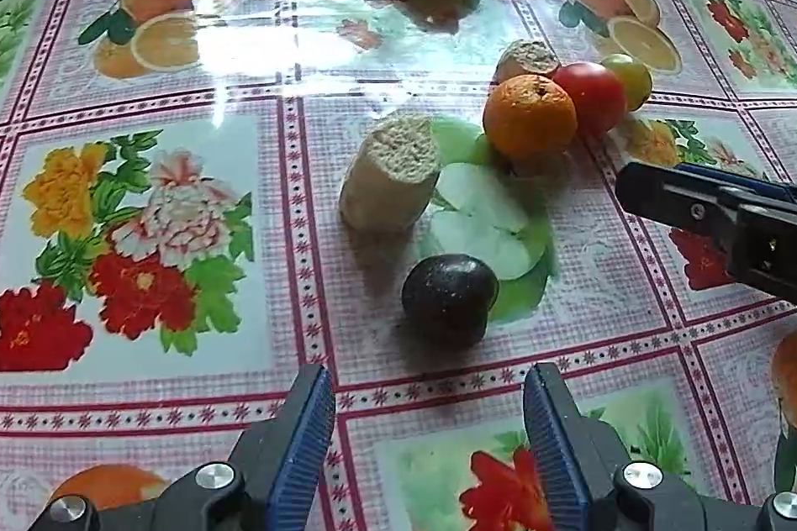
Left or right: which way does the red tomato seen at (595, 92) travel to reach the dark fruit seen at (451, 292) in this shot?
left
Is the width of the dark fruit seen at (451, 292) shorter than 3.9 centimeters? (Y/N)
Y
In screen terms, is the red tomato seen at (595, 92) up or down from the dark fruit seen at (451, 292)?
up
